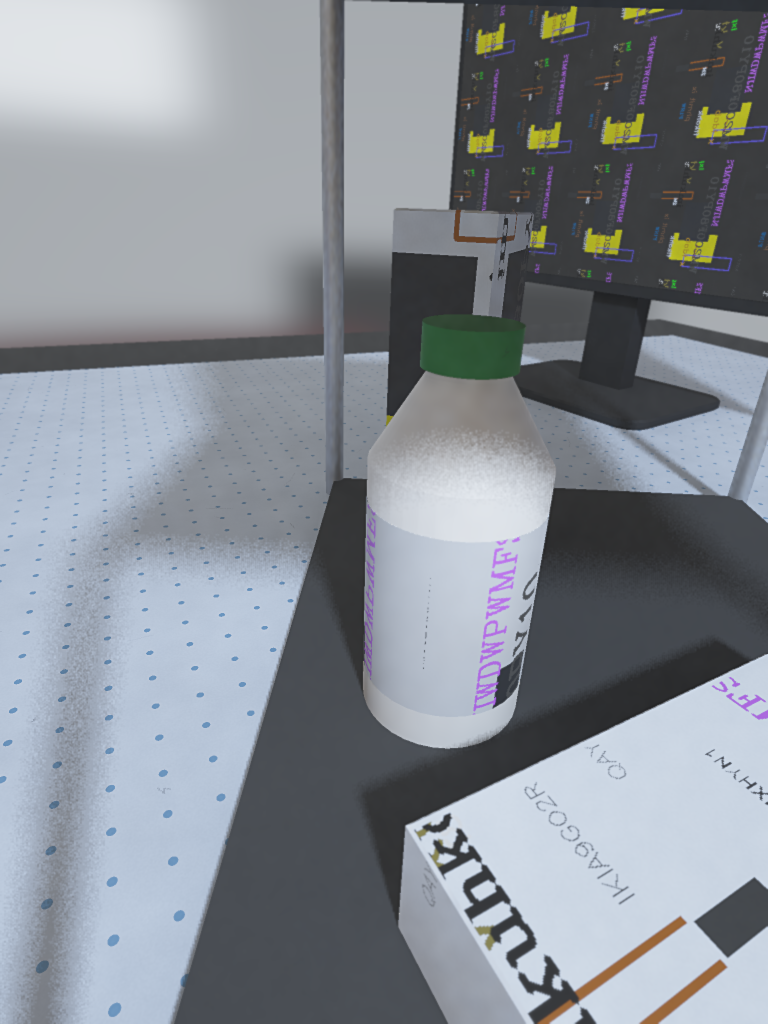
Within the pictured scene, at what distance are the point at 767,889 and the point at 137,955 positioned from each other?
156 millimetres

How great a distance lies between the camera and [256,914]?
0.16 m

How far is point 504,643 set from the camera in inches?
7.76

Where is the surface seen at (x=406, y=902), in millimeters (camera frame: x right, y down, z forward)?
(6, 97, 149)

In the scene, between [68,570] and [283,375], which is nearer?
[68,570]

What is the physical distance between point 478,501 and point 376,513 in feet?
0.12

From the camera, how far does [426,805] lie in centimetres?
19.2

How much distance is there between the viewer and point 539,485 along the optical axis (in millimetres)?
176

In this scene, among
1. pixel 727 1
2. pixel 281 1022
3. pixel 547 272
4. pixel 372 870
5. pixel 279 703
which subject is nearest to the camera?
pixel 281 1022

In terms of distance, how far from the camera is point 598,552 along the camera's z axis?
0.34 meters

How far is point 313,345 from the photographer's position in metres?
4.18

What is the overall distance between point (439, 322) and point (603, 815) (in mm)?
136

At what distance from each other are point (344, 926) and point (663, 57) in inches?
27.06

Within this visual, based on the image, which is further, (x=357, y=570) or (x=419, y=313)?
(x=357, y=570)

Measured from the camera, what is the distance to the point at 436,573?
0.593ft

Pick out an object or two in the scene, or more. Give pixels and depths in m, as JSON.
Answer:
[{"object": "bottle", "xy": [454, 539], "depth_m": 0.174}]

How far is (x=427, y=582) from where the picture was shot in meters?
0.18

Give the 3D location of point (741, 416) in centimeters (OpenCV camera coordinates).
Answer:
(36.9, -9.8, 62.1)
